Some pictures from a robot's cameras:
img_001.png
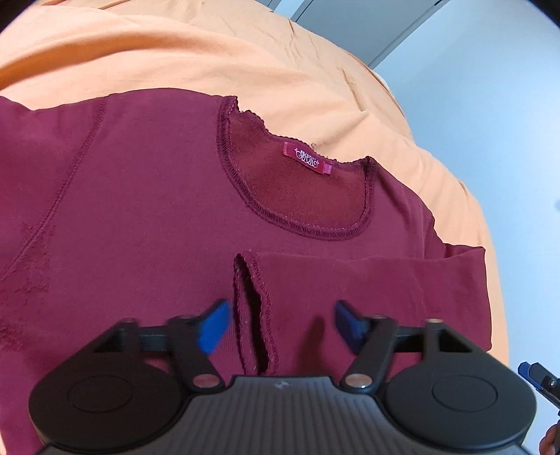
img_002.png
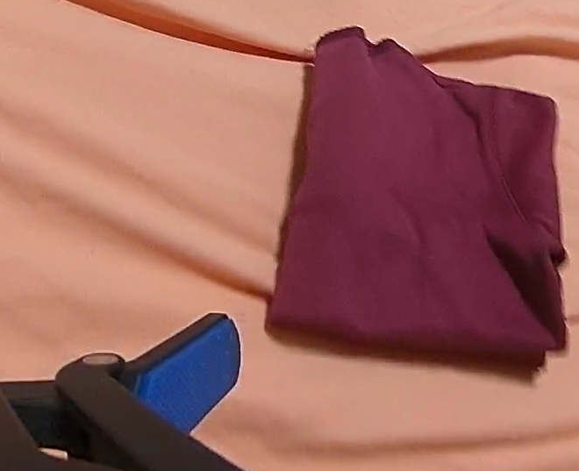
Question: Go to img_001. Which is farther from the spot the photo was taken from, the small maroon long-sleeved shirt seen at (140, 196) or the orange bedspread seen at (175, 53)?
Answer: the orange bedspread

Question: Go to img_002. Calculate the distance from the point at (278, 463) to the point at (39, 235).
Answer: around 19.1 centimeters

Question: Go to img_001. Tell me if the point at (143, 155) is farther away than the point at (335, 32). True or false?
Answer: false

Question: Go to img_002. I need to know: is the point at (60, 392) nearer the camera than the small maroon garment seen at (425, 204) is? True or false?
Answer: true

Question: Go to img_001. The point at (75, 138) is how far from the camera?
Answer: around 12.2 centimeters

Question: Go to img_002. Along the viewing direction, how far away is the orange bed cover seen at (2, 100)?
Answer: around 37.8 centimeters

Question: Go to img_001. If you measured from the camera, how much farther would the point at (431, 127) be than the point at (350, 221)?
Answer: around 147.1 centimeters

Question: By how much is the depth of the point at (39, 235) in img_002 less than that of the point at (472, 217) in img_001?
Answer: 7.7 centimeters

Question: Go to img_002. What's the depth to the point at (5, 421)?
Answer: around 8.5 centimeters

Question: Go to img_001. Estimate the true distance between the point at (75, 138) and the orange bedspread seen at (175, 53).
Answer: around 14.6 centimeters

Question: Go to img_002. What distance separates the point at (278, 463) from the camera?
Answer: around 38.0 centimeters

